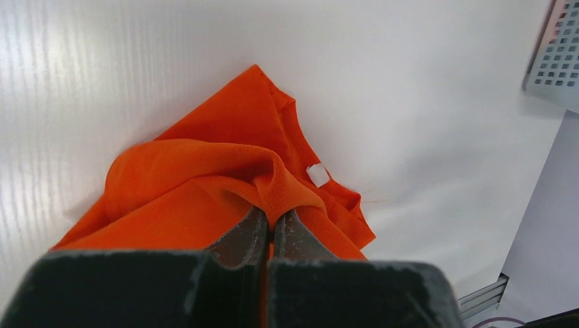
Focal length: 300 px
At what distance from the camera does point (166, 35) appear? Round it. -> 8 inches
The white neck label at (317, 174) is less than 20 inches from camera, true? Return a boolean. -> true
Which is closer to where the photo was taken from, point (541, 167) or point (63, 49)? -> point (63, 49)
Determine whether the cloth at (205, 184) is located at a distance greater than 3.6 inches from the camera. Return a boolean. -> true
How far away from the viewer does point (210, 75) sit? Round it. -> 9 inches
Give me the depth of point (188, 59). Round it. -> 8 inches
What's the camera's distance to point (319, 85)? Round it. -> 11 inches
